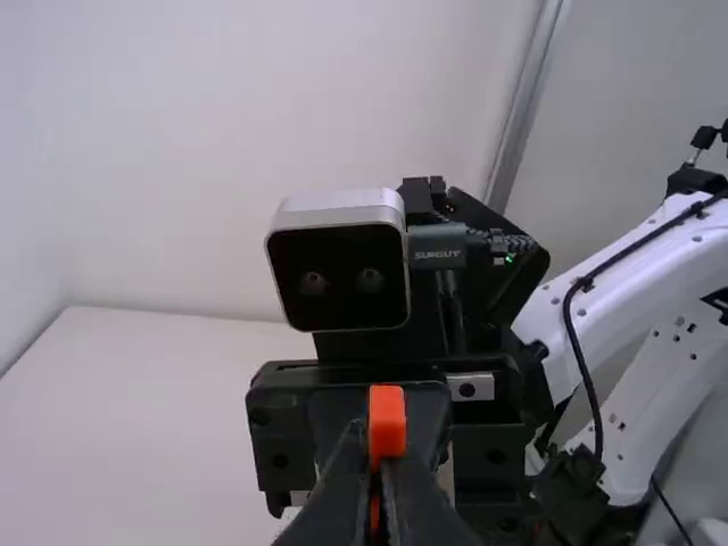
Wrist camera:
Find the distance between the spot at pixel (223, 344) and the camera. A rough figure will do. 33 in
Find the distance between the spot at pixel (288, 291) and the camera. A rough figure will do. 6 in
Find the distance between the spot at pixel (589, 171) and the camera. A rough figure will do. 34 in
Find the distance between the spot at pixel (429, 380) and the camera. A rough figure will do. 6 in
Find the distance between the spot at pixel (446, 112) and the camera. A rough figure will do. 31 in
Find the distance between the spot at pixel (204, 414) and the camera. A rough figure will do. 26 in
